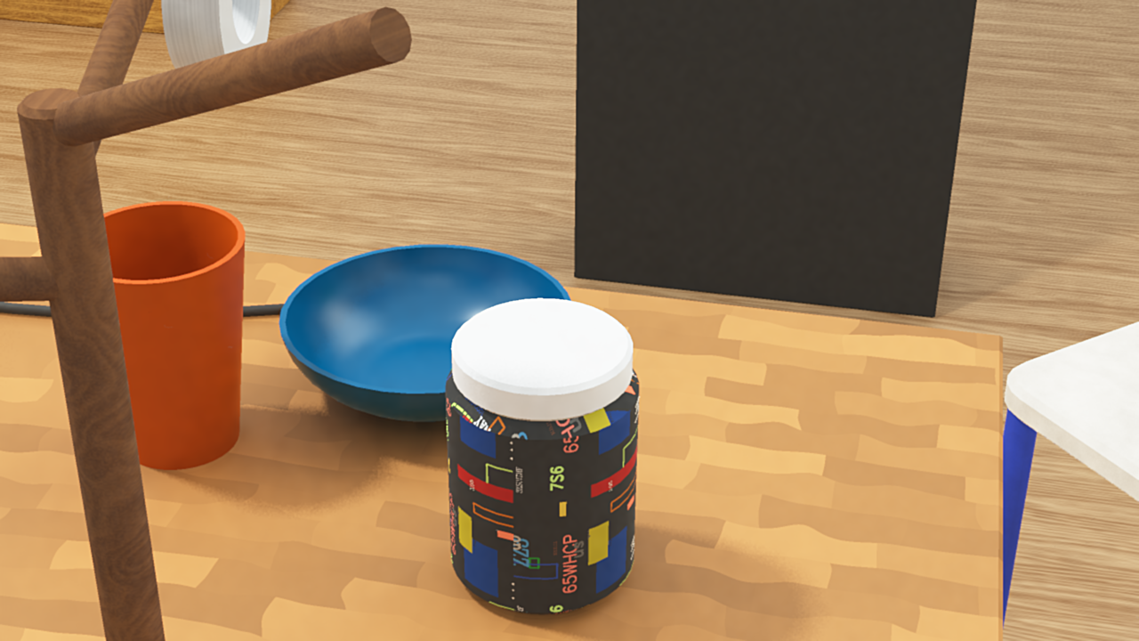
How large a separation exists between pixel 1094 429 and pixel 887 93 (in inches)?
38.80

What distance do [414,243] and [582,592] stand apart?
200.5cm

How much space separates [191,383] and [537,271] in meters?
0.193

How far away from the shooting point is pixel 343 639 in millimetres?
690

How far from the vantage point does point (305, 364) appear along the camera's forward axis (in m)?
0.795

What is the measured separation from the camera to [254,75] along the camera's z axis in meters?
0.409

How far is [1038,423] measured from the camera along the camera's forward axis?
4.807 ft

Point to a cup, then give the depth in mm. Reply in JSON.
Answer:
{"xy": [180, 327], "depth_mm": 743}

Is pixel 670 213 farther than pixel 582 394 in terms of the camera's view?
Yes

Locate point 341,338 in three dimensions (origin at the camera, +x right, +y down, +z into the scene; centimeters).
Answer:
(-11.4, 0.9, 86.7)

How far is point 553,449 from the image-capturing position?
65.6 centimetres

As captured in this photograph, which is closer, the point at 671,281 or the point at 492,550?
the point at 492,550

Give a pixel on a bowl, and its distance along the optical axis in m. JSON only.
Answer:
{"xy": [399, 321], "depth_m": 0.887}

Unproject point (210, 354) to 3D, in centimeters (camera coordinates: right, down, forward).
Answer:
(-15.7, 1.5, 76.1)

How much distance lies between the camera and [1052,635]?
6.243ft

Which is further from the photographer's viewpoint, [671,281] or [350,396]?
[671,281]

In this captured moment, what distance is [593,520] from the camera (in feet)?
2.229

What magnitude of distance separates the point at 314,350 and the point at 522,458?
221 millimetres

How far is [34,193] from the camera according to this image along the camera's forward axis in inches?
18.96
